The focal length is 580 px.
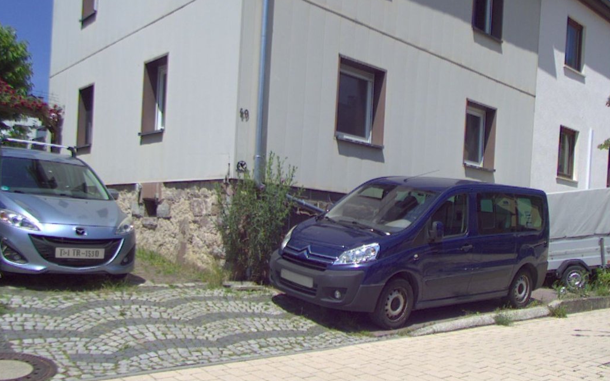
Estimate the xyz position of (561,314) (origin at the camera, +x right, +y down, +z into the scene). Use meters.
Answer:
(4.11, 1.91, 9.13)

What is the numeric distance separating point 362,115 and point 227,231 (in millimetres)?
3979

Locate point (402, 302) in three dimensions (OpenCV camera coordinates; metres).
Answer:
(1.23, 1.36, 7.22)

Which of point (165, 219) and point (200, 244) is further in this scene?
point (165, 219)

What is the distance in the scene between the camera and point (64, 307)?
6225 mm

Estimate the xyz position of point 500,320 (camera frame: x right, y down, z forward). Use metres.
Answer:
(2.80, 1.79, 8.18)

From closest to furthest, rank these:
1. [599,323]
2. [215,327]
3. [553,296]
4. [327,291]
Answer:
[215,327]
[327,291]
[599,323]
[553,296]

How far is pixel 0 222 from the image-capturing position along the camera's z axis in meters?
6.75

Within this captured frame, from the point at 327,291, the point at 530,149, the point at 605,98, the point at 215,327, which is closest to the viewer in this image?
the point at 215,327

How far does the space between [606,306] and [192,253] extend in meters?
7.48

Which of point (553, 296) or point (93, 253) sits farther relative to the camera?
point (553, 296)

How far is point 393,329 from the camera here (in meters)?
7.12

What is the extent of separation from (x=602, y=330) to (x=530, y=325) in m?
0.97

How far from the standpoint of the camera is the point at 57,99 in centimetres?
1475

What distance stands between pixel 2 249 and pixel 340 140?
17.7ft

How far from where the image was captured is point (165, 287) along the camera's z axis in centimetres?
758

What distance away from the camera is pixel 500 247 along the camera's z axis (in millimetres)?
8421

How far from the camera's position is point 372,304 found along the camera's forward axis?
693 centimetres

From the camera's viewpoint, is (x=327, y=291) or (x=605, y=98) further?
(x=605, y=98)

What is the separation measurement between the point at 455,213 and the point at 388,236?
1811 mm

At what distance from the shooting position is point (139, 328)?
5803mm

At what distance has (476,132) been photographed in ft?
44.4

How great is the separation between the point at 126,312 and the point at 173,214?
12.3ft
